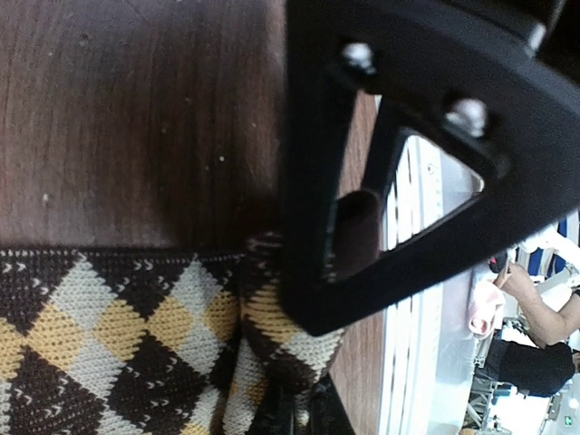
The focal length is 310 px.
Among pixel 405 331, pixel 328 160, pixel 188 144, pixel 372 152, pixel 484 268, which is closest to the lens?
pixel 328 160

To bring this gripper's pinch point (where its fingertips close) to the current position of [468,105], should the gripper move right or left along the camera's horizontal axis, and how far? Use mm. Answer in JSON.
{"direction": "right", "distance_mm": 25}

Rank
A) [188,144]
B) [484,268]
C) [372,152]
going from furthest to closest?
[484,268] → [372,152] → [188,144]

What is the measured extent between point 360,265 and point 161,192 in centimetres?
5.6

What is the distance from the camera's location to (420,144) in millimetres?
227

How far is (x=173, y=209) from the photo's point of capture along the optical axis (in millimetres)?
80

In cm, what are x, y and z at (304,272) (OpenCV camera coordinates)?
(0.1, 1.1, 7.2)

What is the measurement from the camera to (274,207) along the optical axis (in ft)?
0.36

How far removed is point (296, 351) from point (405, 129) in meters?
0.08

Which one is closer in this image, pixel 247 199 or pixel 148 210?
pixel 148 210

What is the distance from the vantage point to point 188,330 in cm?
7.7

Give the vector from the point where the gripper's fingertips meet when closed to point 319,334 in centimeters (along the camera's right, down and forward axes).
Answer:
(0.4, -2.5, -1.8)

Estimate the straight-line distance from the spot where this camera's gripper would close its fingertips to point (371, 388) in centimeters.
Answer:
10.5

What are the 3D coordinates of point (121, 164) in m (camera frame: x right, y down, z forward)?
(-0.045, -0.016, 0.068)

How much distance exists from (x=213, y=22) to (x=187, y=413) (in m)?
0.13

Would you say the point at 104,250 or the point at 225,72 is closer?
the point at 104,250

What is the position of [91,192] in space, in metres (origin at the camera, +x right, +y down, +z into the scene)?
(-0.050, -0.008, 0.062)

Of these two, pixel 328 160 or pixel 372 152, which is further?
pixel 372 152

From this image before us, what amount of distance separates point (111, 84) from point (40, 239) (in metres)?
0.04

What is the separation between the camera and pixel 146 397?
0.07m

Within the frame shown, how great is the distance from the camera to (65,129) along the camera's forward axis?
56mm

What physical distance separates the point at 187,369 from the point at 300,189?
0.06 m

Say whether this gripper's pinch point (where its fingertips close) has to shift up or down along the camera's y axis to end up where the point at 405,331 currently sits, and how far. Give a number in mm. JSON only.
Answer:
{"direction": "down", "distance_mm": 26}

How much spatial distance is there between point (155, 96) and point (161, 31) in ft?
0.07

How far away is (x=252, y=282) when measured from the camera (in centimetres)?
8.4

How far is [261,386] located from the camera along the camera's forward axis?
82 millimetres

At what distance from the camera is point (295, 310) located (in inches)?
3.03
